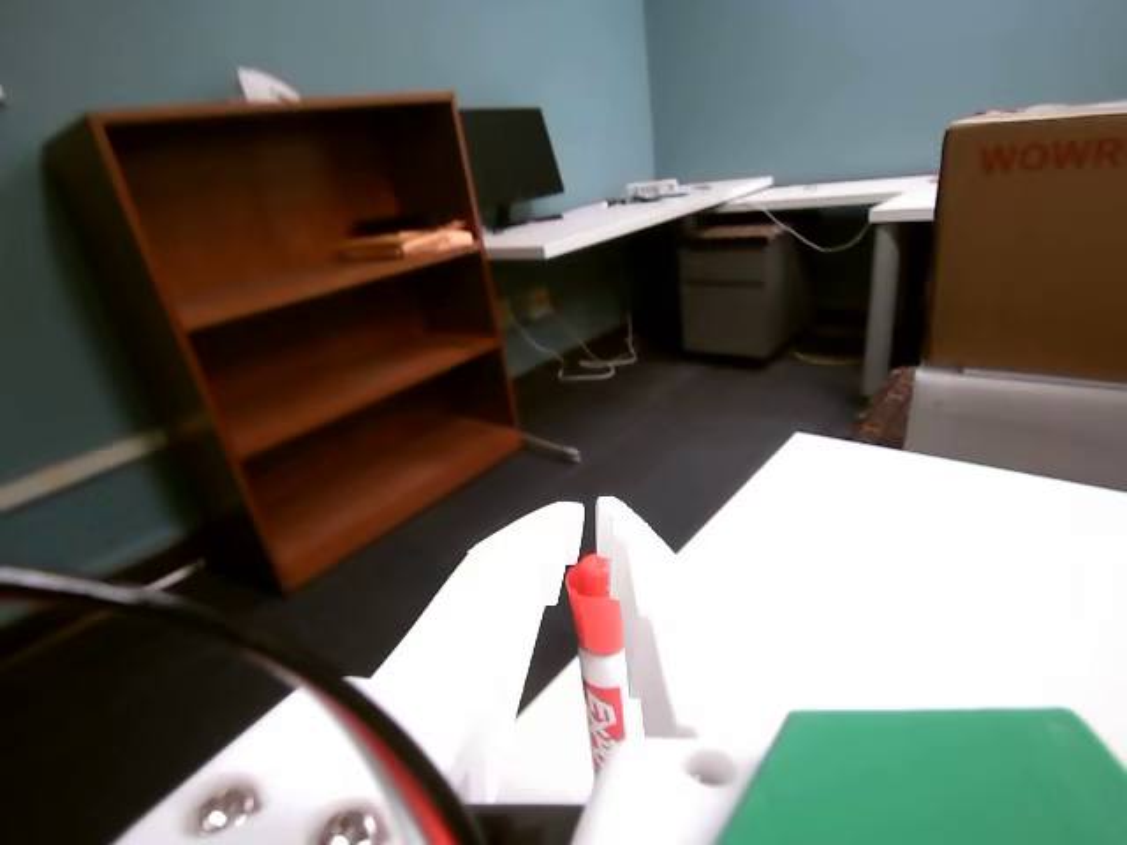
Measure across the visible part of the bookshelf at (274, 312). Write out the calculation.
True size ≈ 87.8 cm
Edges: (139, 376), (480, 217)
Size in pixels = sqrt((480 - 139)^2 + (376 - 217)^2) = 376 px
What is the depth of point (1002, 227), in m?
0.605
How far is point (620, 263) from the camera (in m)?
2.513
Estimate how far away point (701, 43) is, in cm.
226.8
